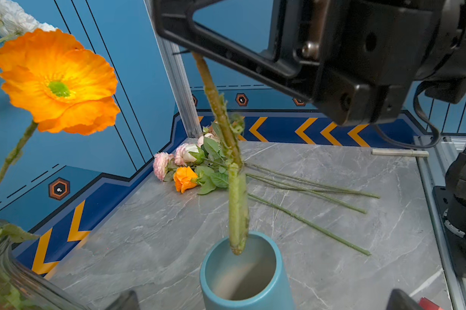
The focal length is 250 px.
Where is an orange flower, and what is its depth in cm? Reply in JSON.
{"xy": [59, 83], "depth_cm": 16.7}
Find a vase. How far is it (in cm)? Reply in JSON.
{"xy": [243, 282], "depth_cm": 26.4}
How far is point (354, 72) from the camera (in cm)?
11.4
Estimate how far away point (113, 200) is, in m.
0.682
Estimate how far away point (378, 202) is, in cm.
54.1
